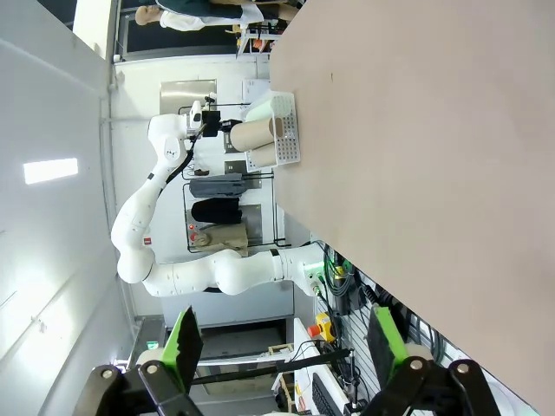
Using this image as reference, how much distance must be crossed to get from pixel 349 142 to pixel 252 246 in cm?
378.5

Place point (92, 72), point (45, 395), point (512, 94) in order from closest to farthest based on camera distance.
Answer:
point (512, 94) < point (45, 395) < point (92, 72)

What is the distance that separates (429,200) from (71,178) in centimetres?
309.4

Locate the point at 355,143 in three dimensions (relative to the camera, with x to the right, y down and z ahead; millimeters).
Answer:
(130, -131, 515)

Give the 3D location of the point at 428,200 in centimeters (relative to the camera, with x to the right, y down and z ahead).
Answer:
(17.7, -2.3, 34.5)

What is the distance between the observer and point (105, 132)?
3335 millimetres

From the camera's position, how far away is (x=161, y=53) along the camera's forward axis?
11.809ft

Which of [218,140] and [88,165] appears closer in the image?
[88,165]

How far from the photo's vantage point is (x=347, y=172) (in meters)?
0.564

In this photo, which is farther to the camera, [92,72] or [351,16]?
[92,72]

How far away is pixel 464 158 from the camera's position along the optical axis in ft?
0.915

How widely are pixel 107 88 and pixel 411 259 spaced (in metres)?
4.184

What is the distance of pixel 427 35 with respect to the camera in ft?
0.958

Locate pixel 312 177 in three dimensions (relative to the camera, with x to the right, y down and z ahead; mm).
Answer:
(81, -105, 763)

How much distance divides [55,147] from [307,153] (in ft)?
8.313

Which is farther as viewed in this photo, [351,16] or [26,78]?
[26,78]

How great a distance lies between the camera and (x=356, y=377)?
781 mm

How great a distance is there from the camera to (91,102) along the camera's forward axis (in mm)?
2946

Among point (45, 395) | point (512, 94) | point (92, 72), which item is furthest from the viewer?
point (92, 72)

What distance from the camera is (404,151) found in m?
0.381

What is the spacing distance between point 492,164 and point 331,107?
40.5 centimetres

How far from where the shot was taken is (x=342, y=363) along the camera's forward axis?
0.924 meters

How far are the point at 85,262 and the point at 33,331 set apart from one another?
1194 mm
